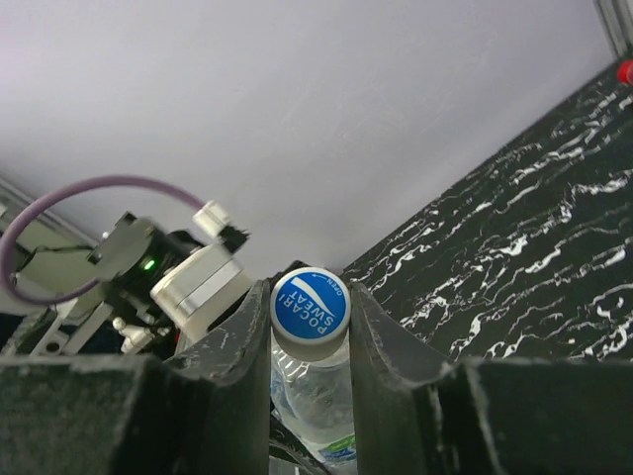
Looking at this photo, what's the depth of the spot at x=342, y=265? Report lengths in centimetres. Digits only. 89.0
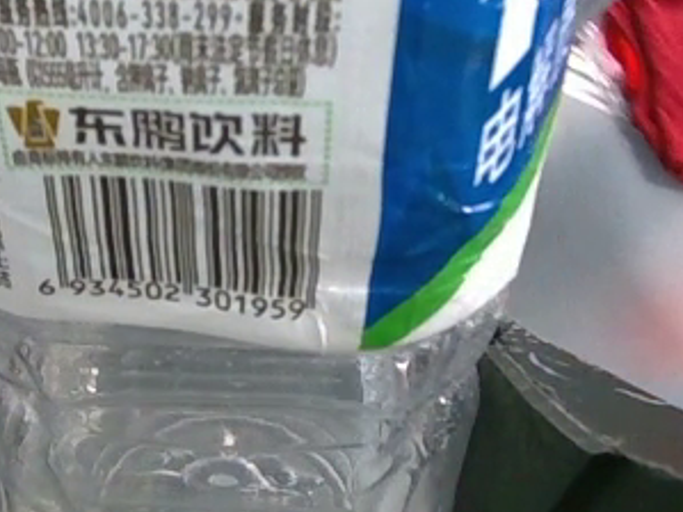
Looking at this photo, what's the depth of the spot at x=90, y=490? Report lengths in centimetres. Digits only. 10.0
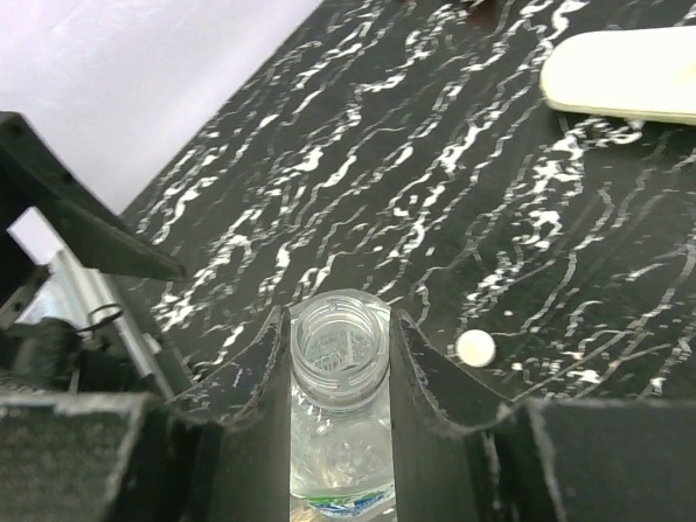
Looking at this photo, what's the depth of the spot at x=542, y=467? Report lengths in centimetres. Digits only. 3.3
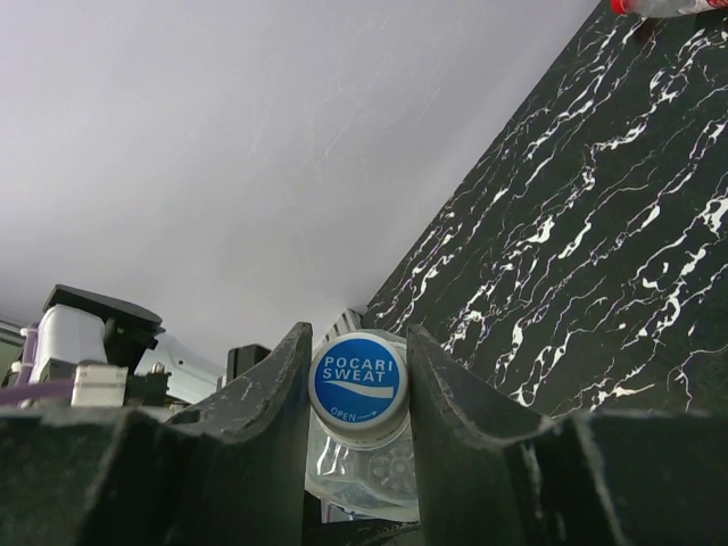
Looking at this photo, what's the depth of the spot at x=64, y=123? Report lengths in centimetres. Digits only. 63.2
